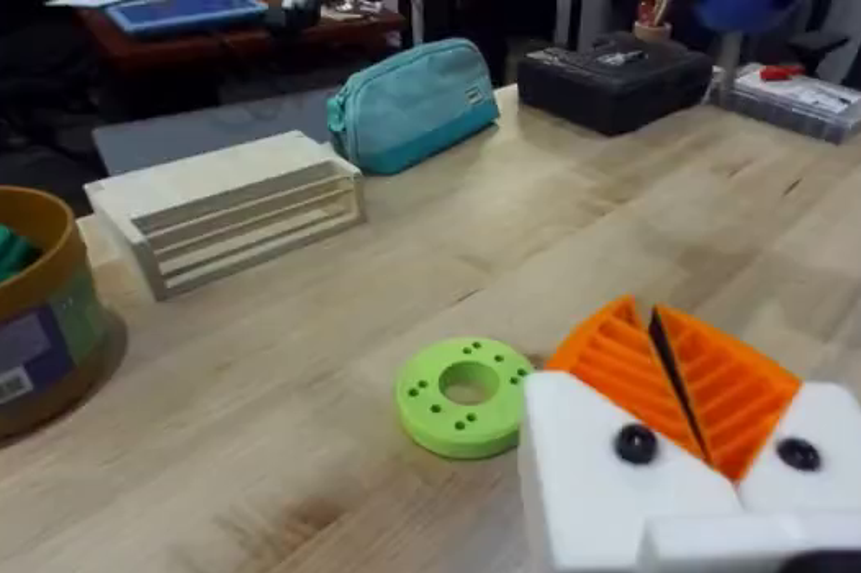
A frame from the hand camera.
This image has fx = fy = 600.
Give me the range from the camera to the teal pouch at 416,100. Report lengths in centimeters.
63.2 cm
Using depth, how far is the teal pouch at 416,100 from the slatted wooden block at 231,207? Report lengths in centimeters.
23.9 cm
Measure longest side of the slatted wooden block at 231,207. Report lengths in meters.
0.185 m
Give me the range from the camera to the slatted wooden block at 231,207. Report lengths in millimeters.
480 mm
